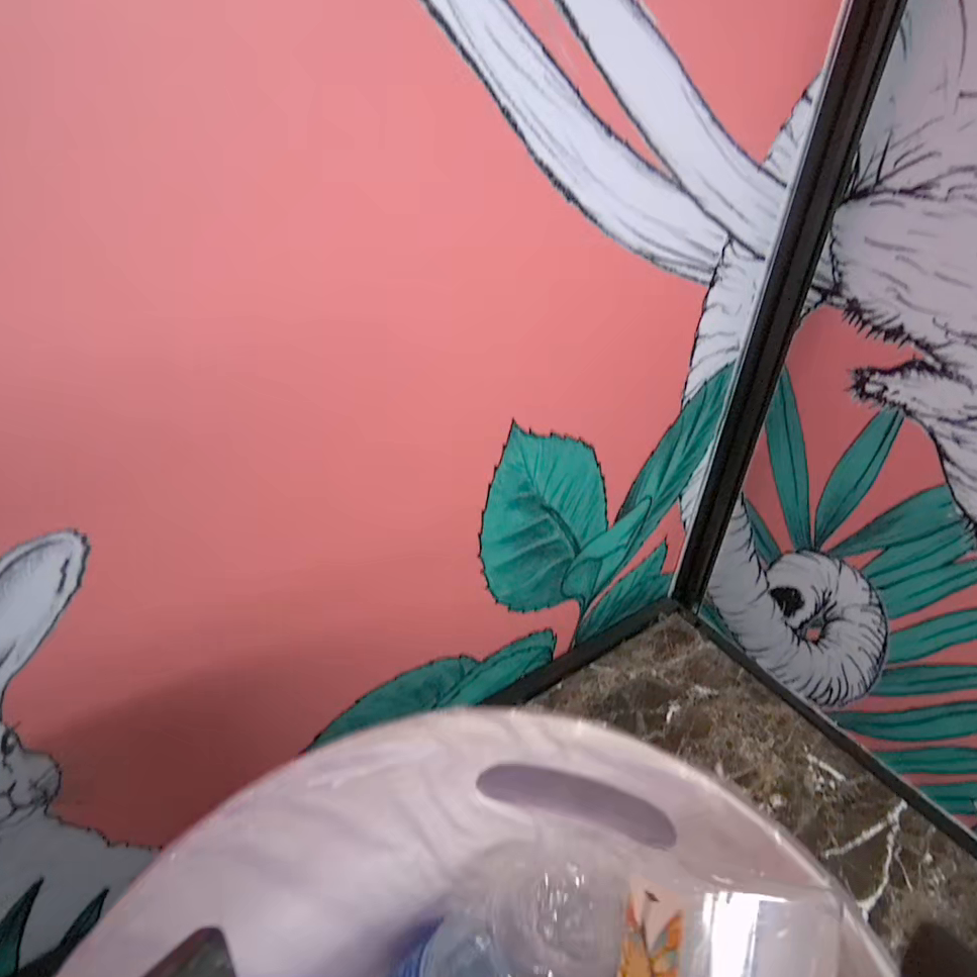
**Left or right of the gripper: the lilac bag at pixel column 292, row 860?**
left

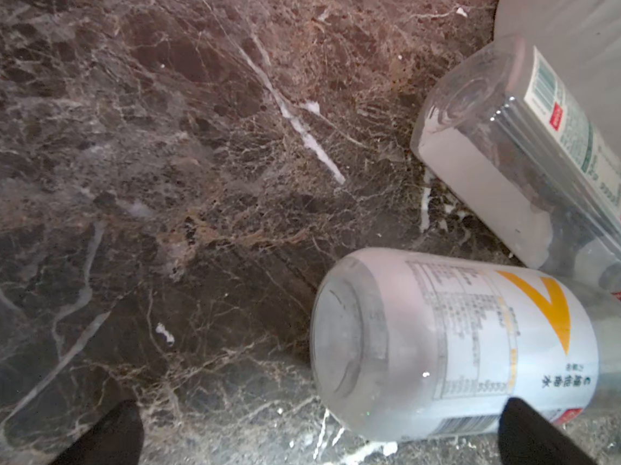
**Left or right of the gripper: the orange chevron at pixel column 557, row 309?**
right

